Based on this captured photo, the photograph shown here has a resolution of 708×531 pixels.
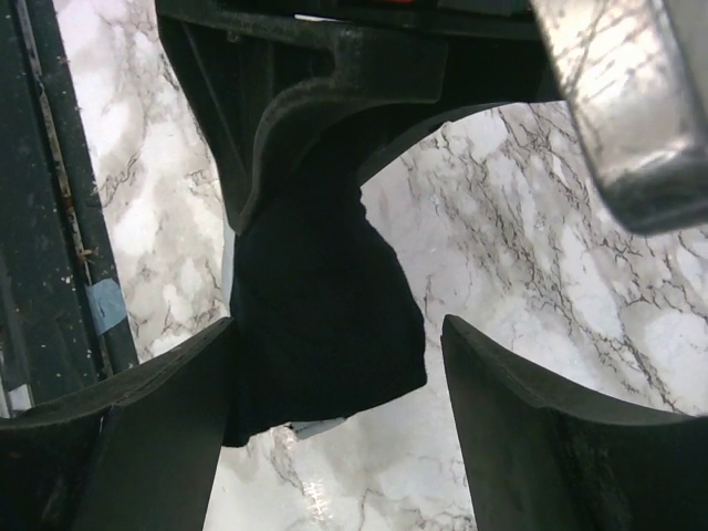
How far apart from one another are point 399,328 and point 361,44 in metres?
0.095

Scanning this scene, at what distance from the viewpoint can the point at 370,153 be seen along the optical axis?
137 millimetres

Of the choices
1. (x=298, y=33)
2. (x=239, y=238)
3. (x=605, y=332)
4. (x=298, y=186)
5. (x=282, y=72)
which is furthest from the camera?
(x=605, y=332)

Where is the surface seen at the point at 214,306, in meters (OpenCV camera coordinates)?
(-0.093, 0.025, 0.282)

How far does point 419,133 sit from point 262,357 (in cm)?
8.5

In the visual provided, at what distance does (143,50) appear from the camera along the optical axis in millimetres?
302

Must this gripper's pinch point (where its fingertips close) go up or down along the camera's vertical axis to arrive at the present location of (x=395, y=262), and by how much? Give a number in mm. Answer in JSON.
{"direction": "up", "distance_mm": 21}

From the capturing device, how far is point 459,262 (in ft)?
0.911

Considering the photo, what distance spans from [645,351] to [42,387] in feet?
1.272

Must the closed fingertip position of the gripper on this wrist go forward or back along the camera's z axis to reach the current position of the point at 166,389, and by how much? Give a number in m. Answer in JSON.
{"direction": "back", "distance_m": 0.057}

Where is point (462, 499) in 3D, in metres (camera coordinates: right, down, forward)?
(0.065, 0.142, 0.264)

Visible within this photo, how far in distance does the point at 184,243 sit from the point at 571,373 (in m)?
0.262

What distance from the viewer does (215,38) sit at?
119 mm

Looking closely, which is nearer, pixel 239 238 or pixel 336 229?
pixel 336 229

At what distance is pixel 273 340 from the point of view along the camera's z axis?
138 mm

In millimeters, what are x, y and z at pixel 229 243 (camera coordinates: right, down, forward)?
(-84, -16, 285)

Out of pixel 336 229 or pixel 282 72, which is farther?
pixel 336 229

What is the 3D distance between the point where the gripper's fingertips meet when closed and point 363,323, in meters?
0.015

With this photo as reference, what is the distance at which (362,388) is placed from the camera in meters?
0.136

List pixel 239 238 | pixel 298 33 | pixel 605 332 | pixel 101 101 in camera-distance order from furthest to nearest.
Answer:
pixel 101 101, pixel 605 332, pixel 239 238, pixel 298 33

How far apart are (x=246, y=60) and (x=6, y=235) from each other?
273 millimetres

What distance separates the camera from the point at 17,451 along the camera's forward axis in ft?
0.173

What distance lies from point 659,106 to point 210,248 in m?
0.276

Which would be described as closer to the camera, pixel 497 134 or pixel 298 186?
pixel 298 186

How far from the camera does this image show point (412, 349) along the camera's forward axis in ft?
0.471

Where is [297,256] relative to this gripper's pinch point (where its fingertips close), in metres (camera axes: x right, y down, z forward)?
(-0.013, -0.023, -0.013)

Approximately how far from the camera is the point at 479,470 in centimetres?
10.6
